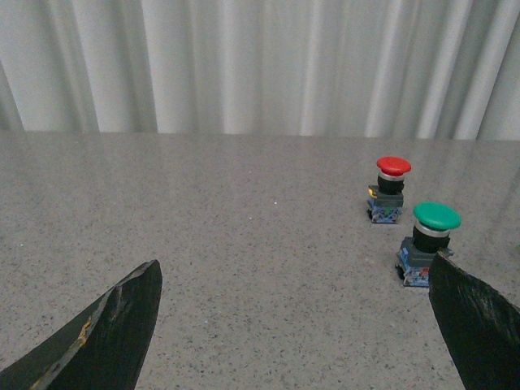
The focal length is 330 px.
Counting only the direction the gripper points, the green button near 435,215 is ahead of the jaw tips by 149 mm.
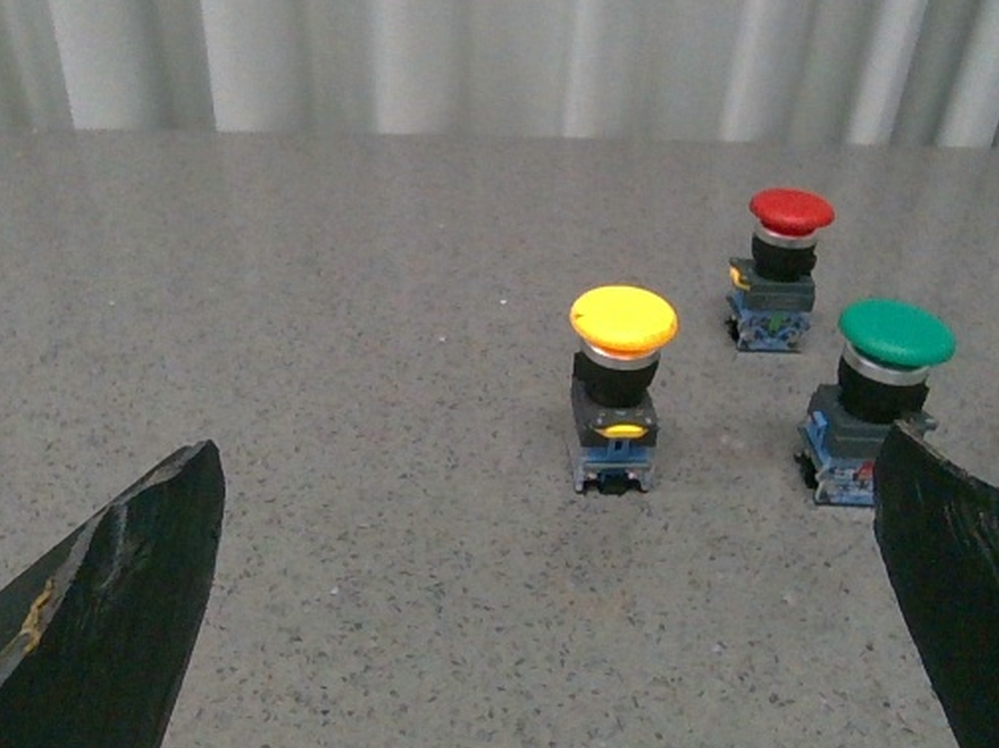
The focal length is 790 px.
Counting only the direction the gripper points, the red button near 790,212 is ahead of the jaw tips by 257 mm.
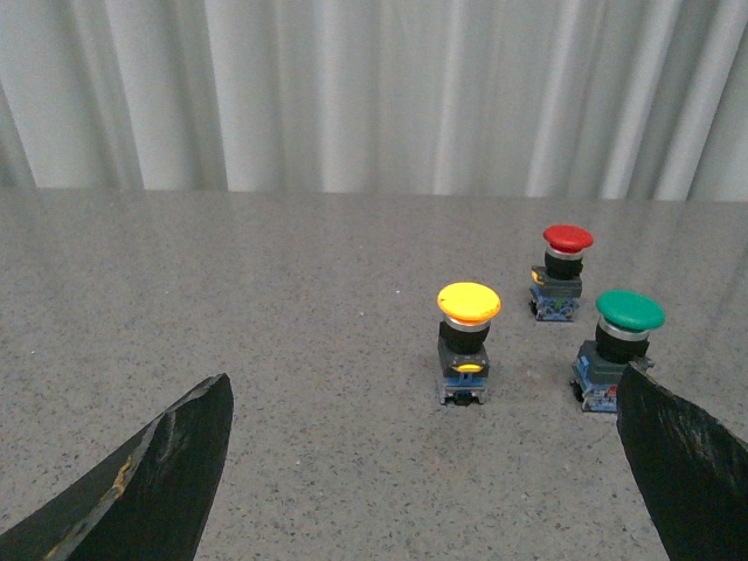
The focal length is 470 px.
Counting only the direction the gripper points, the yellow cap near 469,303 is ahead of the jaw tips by 162 mm.
